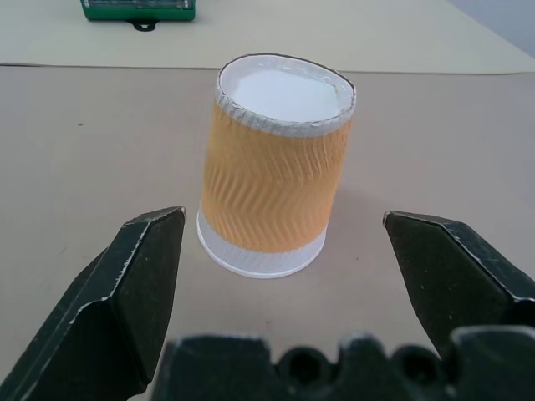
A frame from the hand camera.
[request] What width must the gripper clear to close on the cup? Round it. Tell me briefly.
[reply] About 7 cm.
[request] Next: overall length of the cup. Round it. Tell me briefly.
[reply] 11 cm.
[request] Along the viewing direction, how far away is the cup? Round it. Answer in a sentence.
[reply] That's 14 cm.
